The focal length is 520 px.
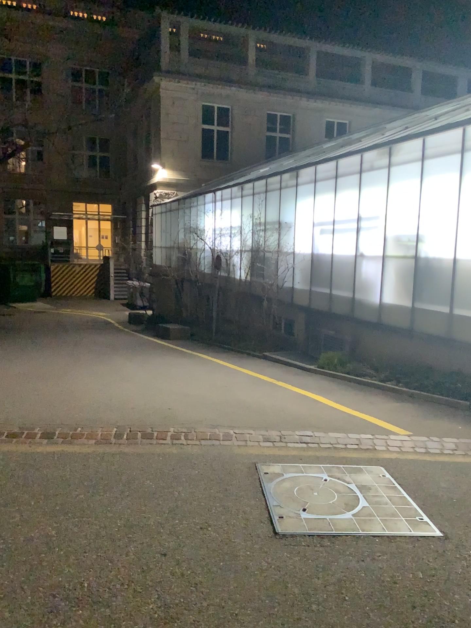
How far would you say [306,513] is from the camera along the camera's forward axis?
3.50 m

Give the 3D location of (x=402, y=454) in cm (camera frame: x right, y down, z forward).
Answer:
(148, 129, 459)

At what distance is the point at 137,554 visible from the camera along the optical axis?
2941 millimetres

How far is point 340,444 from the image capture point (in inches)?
187

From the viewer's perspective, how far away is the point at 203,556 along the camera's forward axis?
295cm

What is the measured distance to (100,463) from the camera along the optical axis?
4168 mm

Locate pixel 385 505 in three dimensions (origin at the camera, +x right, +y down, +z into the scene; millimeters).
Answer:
(1057, 1392, 3654)

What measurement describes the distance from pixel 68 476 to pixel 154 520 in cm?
94

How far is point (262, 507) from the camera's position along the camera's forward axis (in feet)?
11.7

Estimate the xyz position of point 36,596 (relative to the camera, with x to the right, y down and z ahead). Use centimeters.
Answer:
(-97, 141, 255)

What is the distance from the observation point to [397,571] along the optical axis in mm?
2906

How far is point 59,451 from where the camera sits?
4363mm

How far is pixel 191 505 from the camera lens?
355 centimetres

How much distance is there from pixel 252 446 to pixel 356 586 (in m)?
1.99
